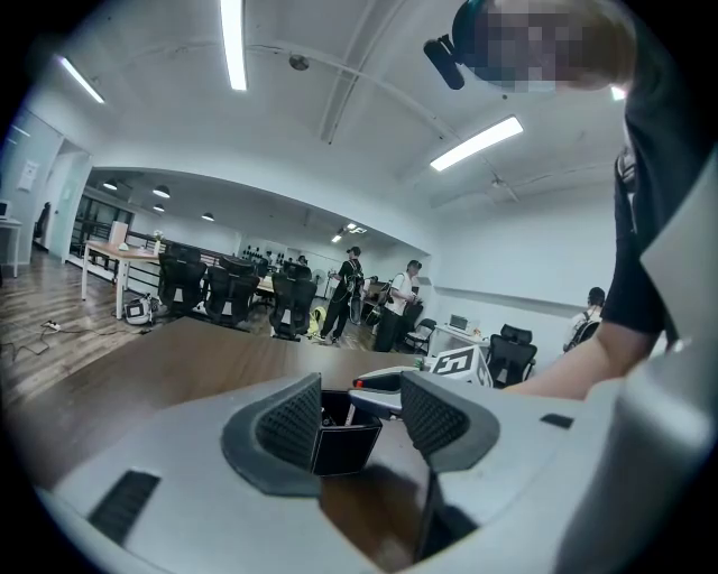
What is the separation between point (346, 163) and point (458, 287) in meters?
3.043

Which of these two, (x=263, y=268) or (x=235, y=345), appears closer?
(x=235, y=345)

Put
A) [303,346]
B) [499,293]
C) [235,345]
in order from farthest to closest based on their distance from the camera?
[499,293], [303,346], [235,345]

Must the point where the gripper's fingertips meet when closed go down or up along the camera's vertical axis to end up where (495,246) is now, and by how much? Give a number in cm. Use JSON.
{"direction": "up", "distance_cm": 74.0}

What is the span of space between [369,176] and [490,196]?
218.5cm

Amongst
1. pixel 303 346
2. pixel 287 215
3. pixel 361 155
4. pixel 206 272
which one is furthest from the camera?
pixel 287 215

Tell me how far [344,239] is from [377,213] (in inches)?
77.59

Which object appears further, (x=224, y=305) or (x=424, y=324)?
(x=424, y=324)

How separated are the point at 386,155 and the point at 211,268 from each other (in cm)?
311.6

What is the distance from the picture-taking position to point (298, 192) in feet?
7.883

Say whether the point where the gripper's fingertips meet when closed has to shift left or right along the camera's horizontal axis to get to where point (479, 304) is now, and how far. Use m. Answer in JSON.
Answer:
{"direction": "right", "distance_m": 2.005}

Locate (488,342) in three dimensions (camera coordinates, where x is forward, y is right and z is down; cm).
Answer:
(189.6, 170.3, 73.6)

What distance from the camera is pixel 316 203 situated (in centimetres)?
251.8

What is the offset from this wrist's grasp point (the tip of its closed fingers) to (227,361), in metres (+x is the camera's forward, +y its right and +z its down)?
(0.279, -0.391, 0.159)

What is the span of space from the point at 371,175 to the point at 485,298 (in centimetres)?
296.1

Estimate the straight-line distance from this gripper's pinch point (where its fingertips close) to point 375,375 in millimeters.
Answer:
197

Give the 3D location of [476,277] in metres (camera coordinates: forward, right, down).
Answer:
(2.598, 1.987, -0.175)

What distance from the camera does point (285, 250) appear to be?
14.654ft

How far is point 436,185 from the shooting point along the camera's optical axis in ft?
9.292

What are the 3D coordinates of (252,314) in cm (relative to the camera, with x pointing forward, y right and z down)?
(301.0, -213.6, 53.5)

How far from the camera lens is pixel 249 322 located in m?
2.560

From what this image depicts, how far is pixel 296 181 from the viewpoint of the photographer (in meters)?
2.369

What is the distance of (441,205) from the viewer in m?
3.187

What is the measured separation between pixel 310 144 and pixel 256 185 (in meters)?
1.183

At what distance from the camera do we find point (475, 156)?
1826mm

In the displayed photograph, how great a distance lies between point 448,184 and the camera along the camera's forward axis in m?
2.686
